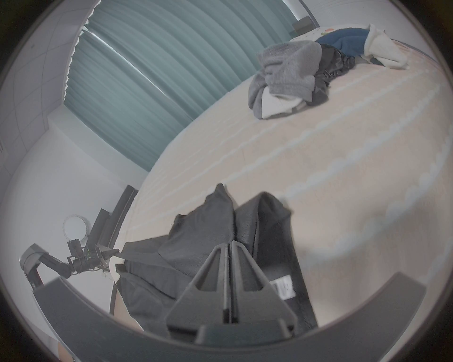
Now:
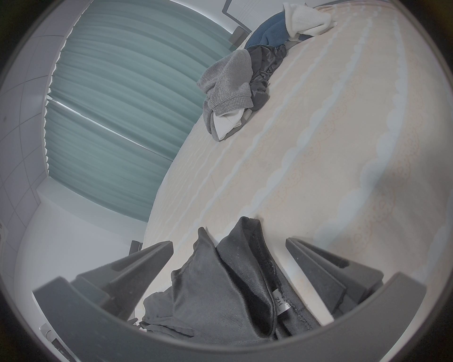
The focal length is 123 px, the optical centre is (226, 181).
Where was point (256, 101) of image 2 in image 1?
[315, 98]
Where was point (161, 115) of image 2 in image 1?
[197, 72]
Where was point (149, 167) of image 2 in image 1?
[167, 120]
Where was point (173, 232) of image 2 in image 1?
[178, 190]
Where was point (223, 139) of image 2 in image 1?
[266, 118]
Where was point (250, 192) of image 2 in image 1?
[286, 181]
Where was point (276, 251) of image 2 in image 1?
[297, 242]
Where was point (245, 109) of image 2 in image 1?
[302, 100]
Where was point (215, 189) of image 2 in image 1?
[244, 164]
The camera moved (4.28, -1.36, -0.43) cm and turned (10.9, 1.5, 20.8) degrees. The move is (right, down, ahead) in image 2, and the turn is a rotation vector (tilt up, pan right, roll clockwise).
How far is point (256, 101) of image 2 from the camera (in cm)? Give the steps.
Match in image 1: (315, 98)
Lens distortion: too large to triangulate
Estimated depth ≈ 21.0 cm
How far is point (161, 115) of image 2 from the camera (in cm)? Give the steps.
Match in image 1: (197, 72)
Lens distortion: too large to triangulate
Estimated depth ≈ 123.7 cm
